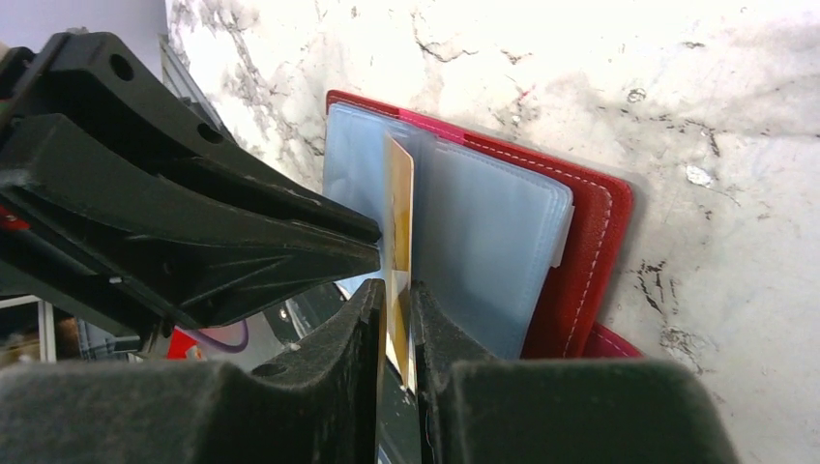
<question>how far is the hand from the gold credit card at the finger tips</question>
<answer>0.043 m</answer>
